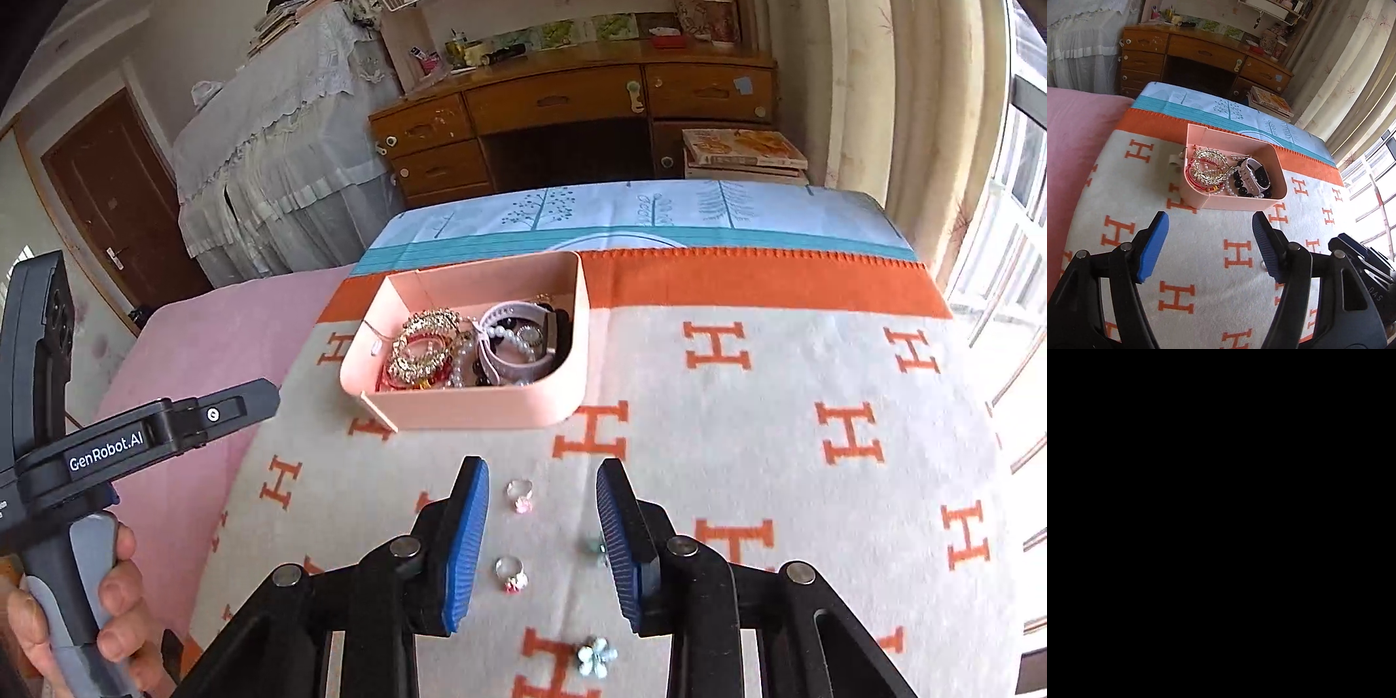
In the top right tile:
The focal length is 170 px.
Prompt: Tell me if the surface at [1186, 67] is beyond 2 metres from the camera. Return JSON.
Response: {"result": false}

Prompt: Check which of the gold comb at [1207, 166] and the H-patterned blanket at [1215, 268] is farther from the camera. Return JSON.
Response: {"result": "gold comb"}

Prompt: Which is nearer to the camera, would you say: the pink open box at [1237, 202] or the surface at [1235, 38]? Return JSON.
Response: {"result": "pink open box at [1237, 202]"}

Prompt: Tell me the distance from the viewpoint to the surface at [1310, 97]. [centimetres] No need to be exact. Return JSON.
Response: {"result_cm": 79}

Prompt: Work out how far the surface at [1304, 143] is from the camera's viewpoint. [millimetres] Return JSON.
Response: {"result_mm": 488}

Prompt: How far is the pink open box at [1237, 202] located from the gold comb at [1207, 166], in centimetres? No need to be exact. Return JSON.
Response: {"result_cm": 9}

